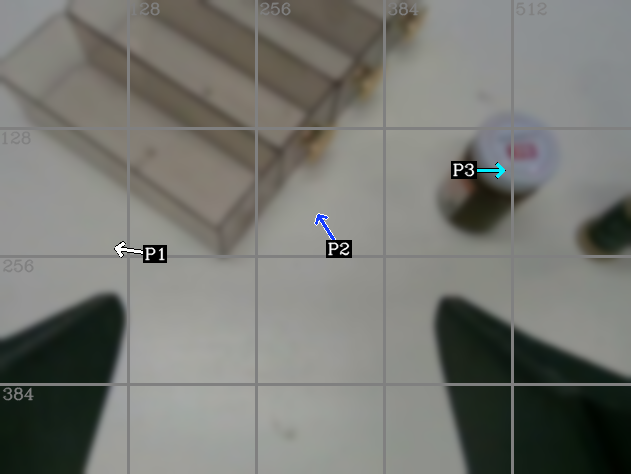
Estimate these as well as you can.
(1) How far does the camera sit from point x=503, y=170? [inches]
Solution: It's roughly 14.5 inches from the lens.
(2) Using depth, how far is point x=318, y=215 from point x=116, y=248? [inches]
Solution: I get 6.6 inches.
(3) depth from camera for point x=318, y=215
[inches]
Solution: Approximately 17.5 inches.
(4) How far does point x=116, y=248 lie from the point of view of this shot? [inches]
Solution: Its depth is about 16.5 inches.
